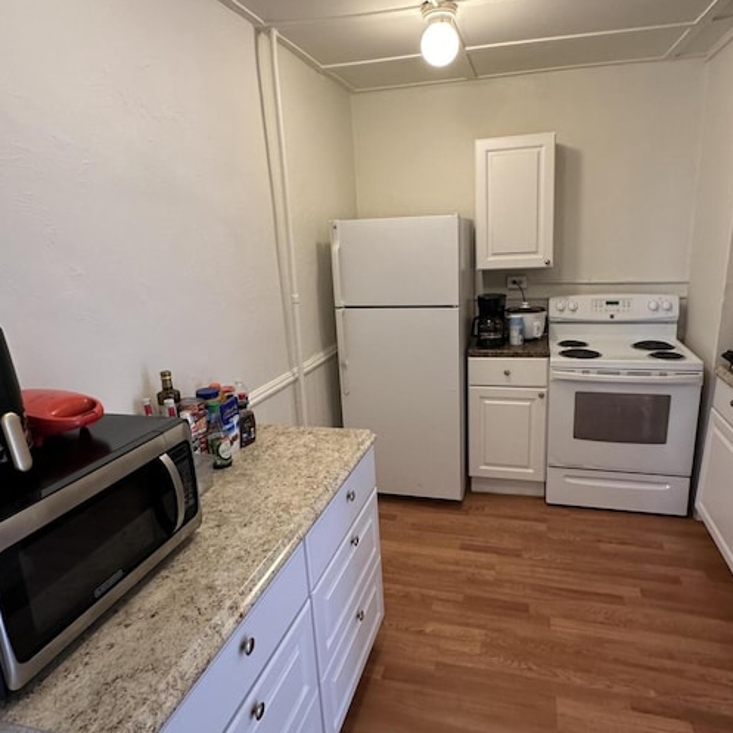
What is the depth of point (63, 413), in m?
0.932
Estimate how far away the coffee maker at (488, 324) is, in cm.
284.0
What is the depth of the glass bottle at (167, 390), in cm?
144.8
